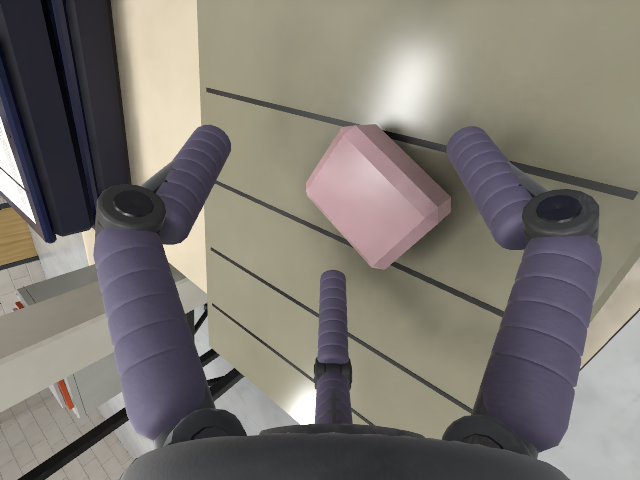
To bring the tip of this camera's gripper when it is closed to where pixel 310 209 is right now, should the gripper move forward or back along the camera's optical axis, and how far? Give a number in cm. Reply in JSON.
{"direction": "forward", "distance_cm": 6.9}

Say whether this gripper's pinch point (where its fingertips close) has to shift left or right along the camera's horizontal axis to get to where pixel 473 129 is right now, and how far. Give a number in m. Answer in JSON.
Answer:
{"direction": "right", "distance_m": 0.045}

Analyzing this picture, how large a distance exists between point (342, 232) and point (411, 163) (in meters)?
0.045

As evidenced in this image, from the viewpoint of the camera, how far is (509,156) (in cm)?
12.6

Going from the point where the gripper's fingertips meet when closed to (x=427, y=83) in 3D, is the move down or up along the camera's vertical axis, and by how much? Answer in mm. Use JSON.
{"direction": "up", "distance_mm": 54}

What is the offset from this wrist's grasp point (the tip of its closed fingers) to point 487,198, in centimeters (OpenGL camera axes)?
(3.9, -0.4, 4.5)

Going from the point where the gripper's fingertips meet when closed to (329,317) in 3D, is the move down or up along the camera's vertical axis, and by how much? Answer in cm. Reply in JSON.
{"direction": "down", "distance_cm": 5.1}

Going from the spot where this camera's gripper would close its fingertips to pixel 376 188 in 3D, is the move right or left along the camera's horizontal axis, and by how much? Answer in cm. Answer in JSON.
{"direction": "right", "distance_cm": 1.8}

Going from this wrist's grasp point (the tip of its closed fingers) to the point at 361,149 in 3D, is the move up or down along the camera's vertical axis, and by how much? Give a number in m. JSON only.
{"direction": "up", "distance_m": 0.024}

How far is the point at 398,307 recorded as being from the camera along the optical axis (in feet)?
0.594

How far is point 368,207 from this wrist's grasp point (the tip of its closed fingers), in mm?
18

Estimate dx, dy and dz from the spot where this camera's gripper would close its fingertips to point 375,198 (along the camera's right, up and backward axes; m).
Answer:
(0.018, 0.003, -0.006)

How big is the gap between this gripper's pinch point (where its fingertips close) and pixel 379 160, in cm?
2.6

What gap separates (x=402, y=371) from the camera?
19.4 cm

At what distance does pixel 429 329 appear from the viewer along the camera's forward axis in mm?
173

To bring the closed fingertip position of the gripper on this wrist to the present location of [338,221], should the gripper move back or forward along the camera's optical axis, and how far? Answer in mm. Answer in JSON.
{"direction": "forward", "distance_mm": 21}

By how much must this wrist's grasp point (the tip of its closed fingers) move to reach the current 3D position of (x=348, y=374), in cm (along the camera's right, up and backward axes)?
(0.6, -7.3, -0.4)

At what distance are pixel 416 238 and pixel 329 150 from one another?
5.7 cm

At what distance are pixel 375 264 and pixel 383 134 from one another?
0.203 feet

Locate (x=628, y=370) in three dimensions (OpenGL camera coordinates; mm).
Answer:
(790, -334, -788)
